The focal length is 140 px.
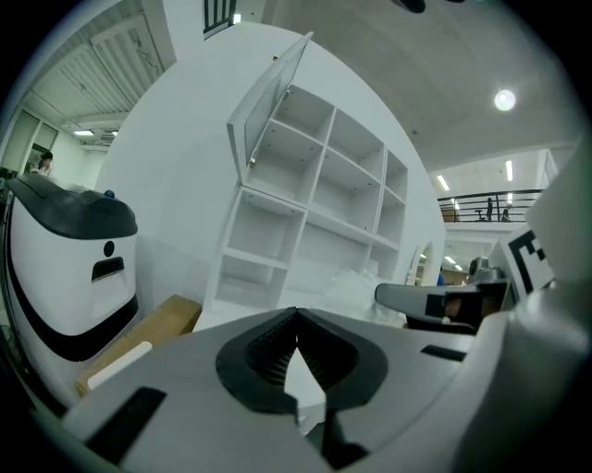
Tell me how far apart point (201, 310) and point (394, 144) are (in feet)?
7.19

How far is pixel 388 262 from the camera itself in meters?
0.87

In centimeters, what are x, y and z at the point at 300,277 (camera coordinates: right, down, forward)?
(3.5, 25.1, 85.8)

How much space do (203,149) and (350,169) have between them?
854mm

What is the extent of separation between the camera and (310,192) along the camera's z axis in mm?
580

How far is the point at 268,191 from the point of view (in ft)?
1.69

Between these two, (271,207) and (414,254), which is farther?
(414,254)

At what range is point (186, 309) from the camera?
1.725 feet

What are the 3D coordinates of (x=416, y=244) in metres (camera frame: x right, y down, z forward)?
(1.420, 0.077, 1.327)

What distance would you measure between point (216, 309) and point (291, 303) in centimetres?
45.1

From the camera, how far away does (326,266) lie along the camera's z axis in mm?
919

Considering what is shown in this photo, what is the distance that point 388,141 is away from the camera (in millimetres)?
1140

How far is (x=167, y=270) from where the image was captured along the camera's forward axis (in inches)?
24.51

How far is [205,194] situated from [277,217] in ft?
1.38

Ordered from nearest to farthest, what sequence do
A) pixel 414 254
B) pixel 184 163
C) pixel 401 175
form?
pixel 184 163
pixel 401 175
pixel 414 254

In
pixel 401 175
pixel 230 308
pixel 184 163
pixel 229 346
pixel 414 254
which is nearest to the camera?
pixel 229 346

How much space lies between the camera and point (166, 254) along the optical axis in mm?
618

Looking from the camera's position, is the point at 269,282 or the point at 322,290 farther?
the point at 322,290

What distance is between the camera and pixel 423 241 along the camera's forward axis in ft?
4.54

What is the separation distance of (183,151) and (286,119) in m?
0.66

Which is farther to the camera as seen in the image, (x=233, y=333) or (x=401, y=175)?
(x=401, y=175)

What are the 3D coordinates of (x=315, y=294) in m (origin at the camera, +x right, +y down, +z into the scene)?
(0.143, 0.381, 0.896)

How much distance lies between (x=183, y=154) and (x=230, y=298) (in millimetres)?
854
